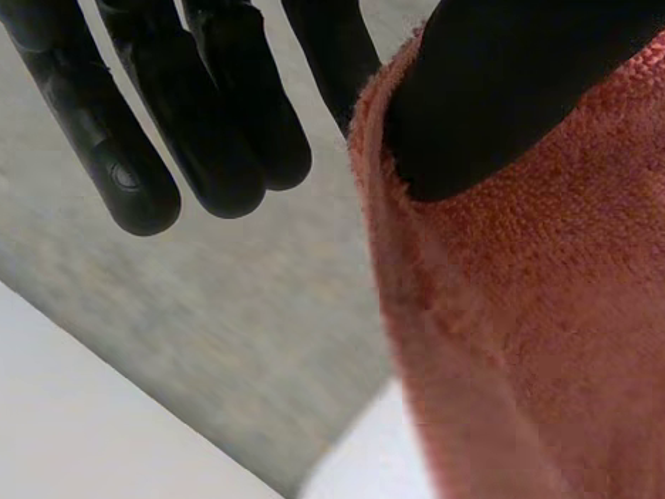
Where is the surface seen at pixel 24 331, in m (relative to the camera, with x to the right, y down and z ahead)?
(-0.359, 0.097, 0.628)

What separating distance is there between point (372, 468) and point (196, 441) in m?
0.227

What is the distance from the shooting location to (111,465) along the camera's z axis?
55.5cm

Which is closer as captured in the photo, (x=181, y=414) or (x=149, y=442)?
(x=149, y=442)

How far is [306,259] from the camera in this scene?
73.4cm

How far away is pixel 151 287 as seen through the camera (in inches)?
27.89

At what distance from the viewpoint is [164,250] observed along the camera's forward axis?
70.3cm

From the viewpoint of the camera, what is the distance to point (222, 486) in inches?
26.29

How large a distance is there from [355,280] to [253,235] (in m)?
0.149

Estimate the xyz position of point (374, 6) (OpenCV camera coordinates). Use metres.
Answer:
(0.053, -0.308, 0.697)

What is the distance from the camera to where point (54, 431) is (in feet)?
1.759

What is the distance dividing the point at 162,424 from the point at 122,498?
0.160 meters

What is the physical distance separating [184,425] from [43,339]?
0.210 metres

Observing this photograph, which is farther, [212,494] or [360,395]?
[360,395]

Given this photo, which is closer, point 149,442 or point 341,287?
point 149,442

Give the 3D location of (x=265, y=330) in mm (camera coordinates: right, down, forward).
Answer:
(-90, 107, 741)

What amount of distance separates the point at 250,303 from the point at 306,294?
0.242 feet

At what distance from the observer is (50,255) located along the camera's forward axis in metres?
0.682

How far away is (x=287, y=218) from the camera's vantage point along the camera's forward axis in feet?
2.367

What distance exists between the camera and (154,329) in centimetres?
71.8

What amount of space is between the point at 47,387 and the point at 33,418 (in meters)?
0.055
